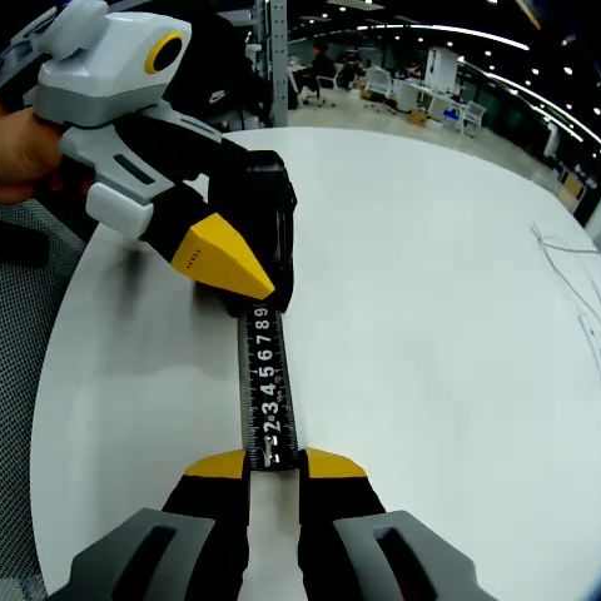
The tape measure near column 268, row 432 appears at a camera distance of 11.0cm.
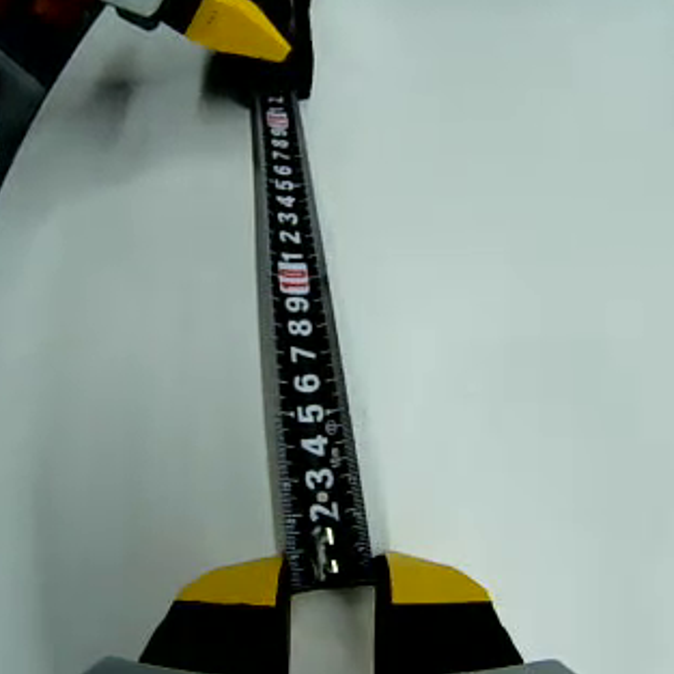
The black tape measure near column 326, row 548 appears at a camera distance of 10.7cm.
